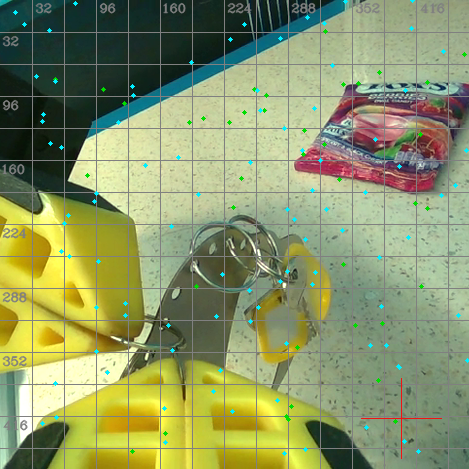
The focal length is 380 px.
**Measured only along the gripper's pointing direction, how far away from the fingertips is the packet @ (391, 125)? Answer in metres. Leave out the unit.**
0.306

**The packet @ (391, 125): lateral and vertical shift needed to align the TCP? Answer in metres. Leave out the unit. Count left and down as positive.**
-0.199, -0.009

